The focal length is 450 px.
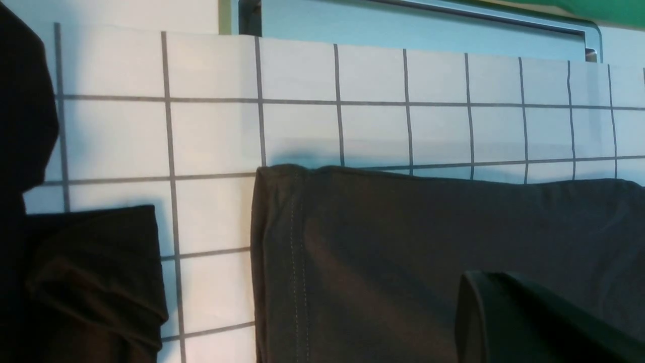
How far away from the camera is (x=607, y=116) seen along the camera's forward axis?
0.347 m

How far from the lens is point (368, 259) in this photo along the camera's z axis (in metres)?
0.256

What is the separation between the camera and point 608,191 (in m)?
0.336

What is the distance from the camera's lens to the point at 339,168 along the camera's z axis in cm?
25.0

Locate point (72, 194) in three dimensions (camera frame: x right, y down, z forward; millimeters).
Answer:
(-111, 3, 202)

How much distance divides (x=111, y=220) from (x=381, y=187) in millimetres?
141

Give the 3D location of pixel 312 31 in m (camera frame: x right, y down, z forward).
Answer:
(-0.007, -0.085, 0.248)

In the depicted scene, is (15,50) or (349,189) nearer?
(15,50)

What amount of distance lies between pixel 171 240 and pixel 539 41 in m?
0.276

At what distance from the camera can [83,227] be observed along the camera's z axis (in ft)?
0.615

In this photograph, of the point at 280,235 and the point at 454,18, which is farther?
the point at 454,18

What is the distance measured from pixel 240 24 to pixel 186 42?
0.029 m

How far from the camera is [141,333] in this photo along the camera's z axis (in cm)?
19.9

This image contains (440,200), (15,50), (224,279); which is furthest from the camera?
(440,200)

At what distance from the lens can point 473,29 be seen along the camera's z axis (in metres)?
0.294

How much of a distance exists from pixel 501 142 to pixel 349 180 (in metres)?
0.119

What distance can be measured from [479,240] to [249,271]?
0.484 ft

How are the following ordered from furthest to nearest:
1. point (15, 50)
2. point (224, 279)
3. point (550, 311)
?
1. point (224, 279)
2. point (15, 50)
3. point (550, 311)

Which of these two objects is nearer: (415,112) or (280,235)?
(280,235)

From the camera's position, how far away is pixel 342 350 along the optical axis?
0.246 metres

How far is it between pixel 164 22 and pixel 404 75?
0.446ft

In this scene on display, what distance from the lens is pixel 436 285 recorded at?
0.273 meters

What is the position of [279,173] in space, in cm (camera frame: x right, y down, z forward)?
(-2.3, -0.7, 23.4)
